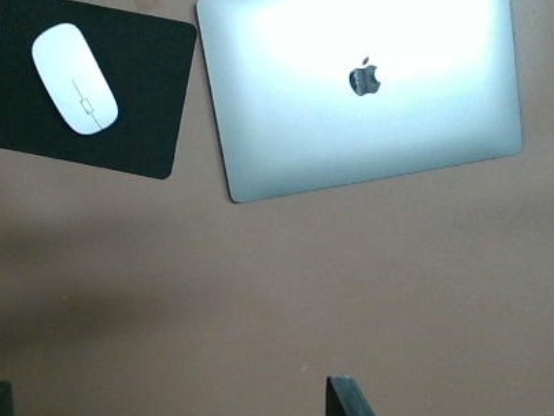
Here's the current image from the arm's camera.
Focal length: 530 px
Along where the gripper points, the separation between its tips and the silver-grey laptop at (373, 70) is 0.379 m.
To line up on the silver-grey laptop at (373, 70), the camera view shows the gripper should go up.
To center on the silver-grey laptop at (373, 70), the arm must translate right.
